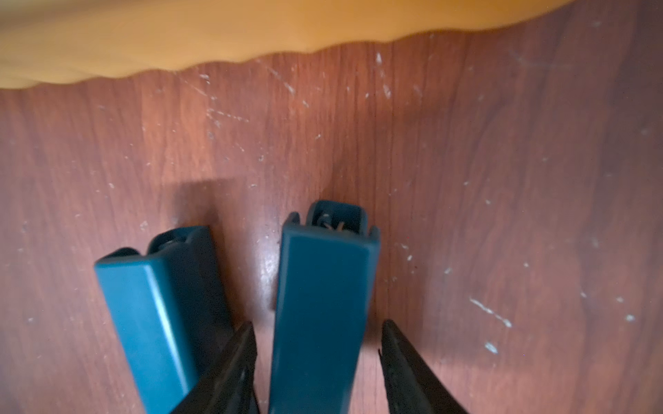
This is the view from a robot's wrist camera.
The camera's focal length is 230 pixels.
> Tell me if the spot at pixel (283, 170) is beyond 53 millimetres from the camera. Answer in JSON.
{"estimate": true}
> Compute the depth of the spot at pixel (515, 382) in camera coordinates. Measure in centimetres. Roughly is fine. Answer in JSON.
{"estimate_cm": 10}
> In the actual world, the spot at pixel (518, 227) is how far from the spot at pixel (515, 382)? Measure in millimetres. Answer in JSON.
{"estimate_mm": 63}
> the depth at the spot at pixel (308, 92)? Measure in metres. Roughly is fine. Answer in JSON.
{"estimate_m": 0.08}
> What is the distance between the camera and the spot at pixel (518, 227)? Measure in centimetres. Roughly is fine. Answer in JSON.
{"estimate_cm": 8}
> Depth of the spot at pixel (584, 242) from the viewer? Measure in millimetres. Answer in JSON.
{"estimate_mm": 83}
